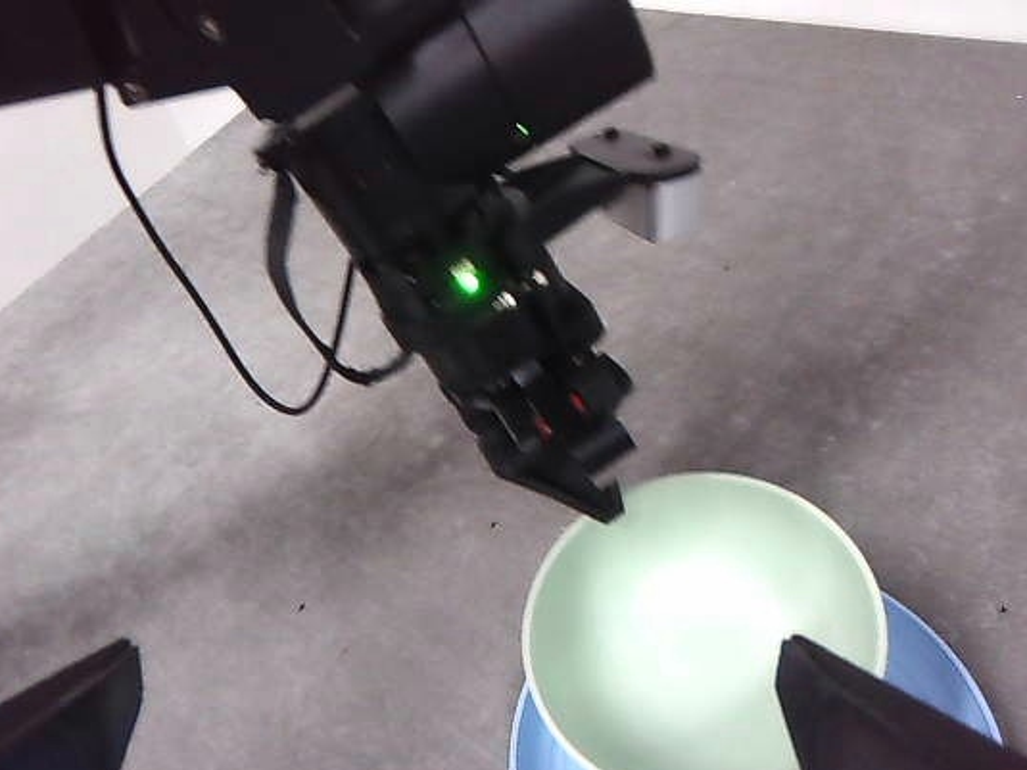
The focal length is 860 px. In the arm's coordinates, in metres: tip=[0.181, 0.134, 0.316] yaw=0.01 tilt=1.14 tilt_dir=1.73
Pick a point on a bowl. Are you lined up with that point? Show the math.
Bowl: pixel (703, 644)
Where the gripper would land if lowered vertically: below the picture
Gap right in the picture ≈ 0.034 m
Gap up in the picture ≈ 0.130 m
Picture right, in the arm's axes = (cos(yaw), sin(yaw)) = (cos(0.01), sin(0.01)) = (1.000, 0.010)
Picture up, in the arm's axes = (-sin(yaw), cos(yaw)) = (-0.010, 1.000)
Move = gap right × picture right + gap up × picture up = 0.034 × (1.000, 0.010) + 0.130 × (-0.010, 1.000) = (0.033, 0.130) m
Target = tip + move = (0.181, 0.134) + (0.033, 0.130) = (0.214, 0.264) m
Distance to move = √(0.033² + 0.130²) = 0.134 m
Lined up (within 0.02 m)? 0.134 ≥ 0.02, so no
